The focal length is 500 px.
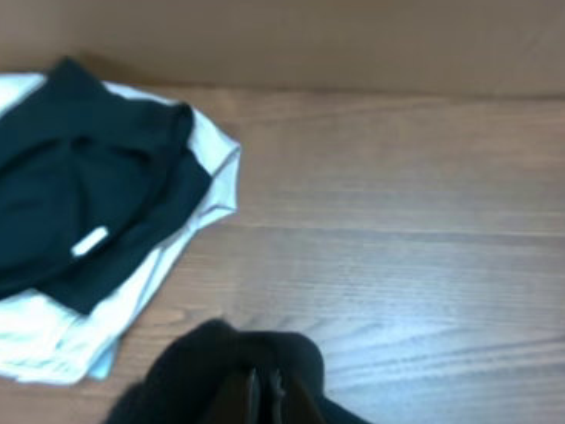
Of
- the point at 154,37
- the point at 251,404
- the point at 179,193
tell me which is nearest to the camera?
the point at 251,404

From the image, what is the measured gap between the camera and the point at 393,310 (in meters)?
0.479

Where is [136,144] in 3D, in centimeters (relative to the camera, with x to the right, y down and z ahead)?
(-11.8, -5.5, 40.0)

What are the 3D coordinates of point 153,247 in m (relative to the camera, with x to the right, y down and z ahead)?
(-0.108, 0.029, 0.414)

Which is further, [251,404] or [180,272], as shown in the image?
[180,272]

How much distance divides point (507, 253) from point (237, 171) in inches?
11.15

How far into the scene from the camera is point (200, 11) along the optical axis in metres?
0.439

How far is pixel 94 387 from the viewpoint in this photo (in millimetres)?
452

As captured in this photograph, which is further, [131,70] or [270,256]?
[131,70]

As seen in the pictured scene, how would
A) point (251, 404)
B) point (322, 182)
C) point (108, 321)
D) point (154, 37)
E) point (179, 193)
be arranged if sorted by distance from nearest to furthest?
point (251, 404) → point (108, 321) → point (179, 193) → point (154, 37) → point (322, 182)

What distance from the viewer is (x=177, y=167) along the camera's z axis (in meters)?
0.432

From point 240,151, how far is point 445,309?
26.1cm

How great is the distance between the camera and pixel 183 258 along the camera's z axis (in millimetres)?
496

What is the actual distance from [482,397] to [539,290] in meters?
0.118

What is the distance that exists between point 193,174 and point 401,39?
0.230 meters

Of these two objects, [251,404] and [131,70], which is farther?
[131,70]

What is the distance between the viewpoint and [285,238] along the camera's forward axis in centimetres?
50.4

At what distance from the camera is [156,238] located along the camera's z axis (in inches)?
16.36

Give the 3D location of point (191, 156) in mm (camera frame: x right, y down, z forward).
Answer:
(-82, -50, 450)

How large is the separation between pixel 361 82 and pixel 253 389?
0.498 meters

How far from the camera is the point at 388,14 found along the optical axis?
434 mm

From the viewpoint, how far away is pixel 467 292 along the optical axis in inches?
19.09

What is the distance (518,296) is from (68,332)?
15.86 inches
